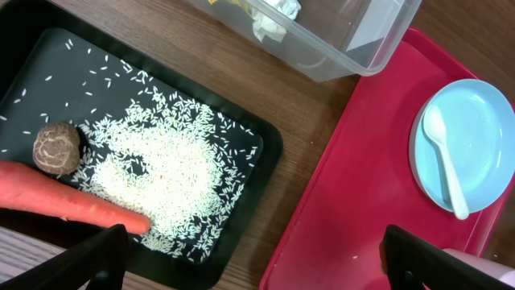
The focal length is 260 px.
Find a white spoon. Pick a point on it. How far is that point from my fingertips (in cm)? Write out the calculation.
Where the fingertips would meet: at (255, 238), depth ≈ 9.5 cm
White spoon: at (433, 120), depth ≈ 35.5 cm
Ahead = object depth − fingertip depth = 35.5 − 9.5 = 26.0 cm
Right of the fingertips ≈ 24.2 cm
Down from the fingertips ≈ -6.9 cm
Distance = √(ahead² + right² + down²) = √(26.0² + 24.2² + (-6.9)²) = 36.2 cm
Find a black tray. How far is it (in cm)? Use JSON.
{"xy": [174, 272], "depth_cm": 28.0}
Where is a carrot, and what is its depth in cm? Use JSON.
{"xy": [33, 193], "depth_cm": 22.5}
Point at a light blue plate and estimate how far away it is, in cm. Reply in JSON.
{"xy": [476, 109], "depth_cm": 38.0}
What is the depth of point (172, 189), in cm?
28.3
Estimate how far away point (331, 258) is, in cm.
33.5
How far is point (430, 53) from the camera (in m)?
0.353
